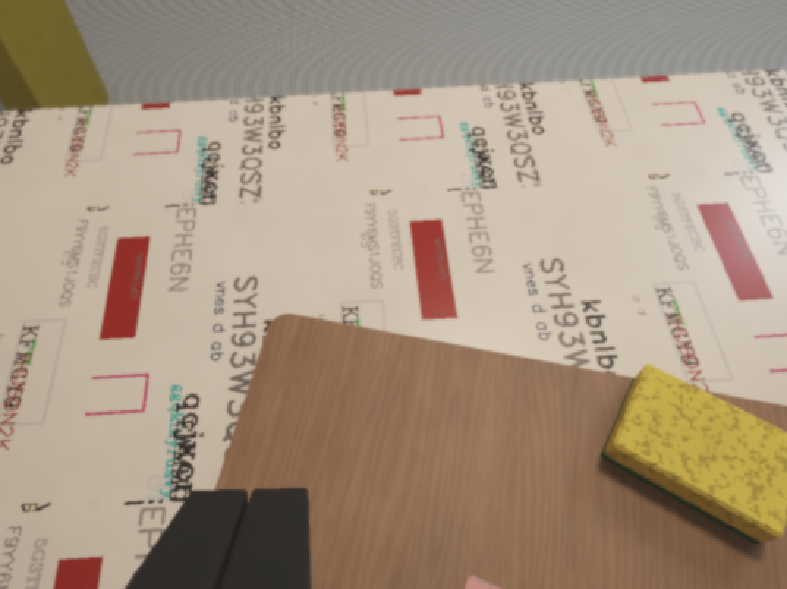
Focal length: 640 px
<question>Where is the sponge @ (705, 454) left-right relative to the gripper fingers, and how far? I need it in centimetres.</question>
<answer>21.7 cm right, roughly.</answer>
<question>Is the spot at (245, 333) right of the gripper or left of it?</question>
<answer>Hmm, left.</answer>
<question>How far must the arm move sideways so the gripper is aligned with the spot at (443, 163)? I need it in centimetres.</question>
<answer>9.6 cm right.</answer>
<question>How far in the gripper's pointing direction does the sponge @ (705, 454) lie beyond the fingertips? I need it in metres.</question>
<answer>0.234 m in the pointing direction.</answer>
